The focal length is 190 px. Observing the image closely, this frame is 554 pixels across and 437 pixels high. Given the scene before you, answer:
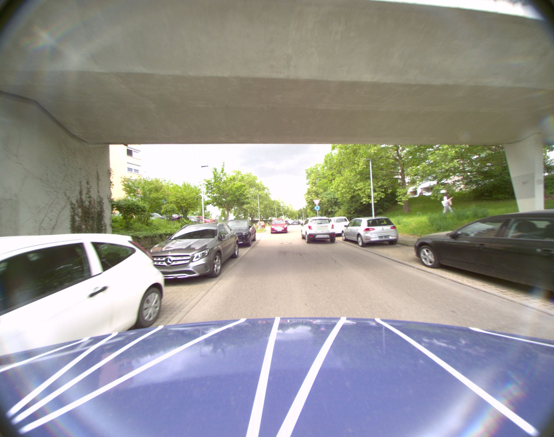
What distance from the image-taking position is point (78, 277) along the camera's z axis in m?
2.04

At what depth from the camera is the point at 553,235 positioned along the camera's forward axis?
3.09m

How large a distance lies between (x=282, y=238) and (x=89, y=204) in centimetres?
1204

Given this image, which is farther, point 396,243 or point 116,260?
point 396,243

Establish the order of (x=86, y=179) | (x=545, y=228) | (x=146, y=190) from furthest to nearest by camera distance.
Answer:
(x=146, y=190)
(x=86, y=179)
(x=545, y=228)

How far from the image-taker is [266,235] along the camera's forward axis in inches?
816

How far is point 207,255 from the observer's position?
16.4 feet

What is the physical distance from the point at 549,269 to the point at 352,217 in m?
25.5

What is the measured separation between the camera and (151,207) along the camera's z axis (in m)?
12.3

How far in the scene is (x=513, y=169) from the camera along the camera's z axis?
9275mm

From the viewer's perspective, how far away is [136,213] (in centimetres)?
1057

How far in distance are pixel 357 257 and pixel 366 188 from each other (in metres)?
14.3

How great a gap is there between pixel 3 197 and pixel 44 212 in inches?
38.8

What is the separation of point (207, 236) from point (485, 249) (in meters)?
8.01

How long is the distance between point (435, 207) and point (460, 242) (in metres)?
23.0

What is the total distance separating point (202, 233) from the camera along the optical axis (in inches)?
250

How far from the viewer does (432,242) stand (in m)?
5.37

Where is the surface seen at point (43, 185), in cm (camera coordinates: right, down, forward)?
(-687, -103, 570)

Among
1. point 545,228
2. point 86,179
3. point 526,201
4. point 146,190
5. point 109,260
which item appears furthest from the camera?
point 146,190

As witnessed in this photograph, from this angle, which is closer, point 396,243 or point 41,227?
point 41,227

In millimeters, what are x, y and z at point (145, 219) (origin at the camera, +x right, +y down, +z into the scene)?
(-8240, -62, 12133)

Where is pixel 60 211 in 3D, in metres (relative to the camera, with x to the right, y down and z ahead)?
(-6.89, -0.27, 6.16)

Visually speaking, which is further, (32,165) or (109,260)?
(32,165)
